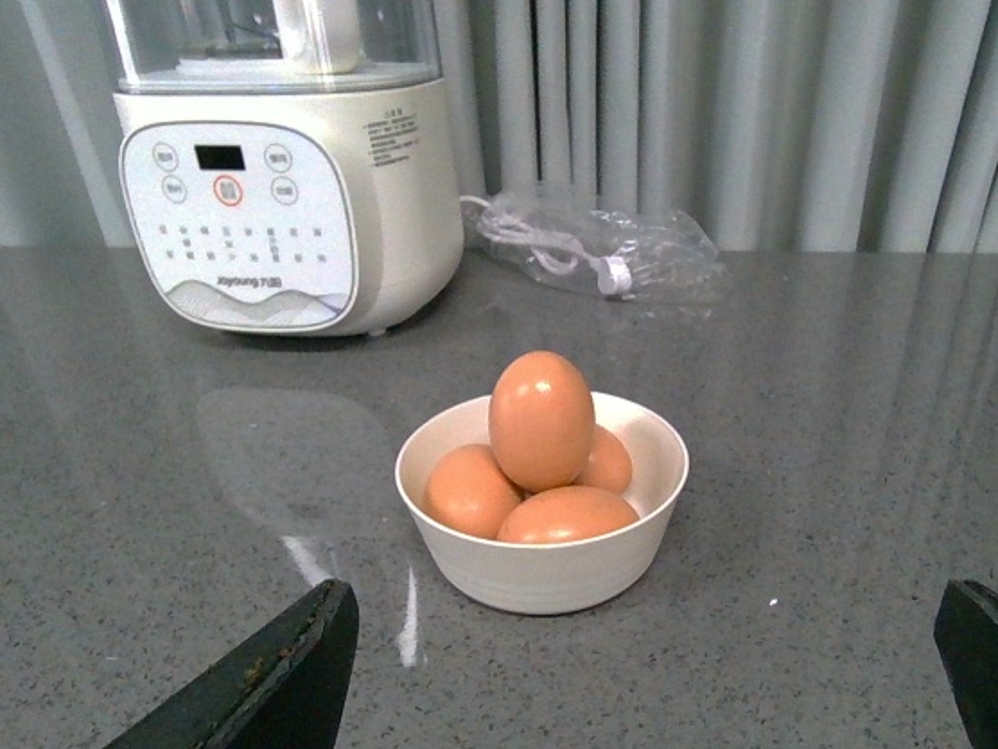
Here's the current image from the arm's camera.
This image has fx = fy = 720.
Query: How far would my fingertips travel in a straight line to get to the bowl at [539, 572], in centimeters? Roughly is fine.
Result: 16 cm
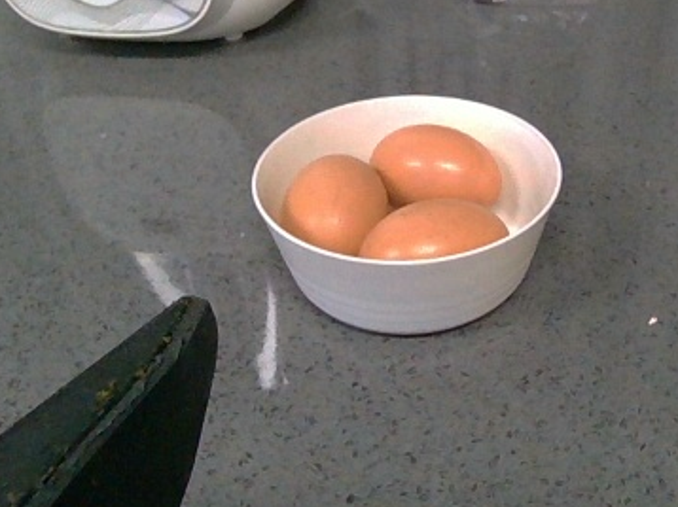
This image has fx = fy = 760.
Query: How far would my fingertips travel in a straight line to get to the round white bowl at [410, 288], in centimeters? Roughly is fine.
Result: 16 cm
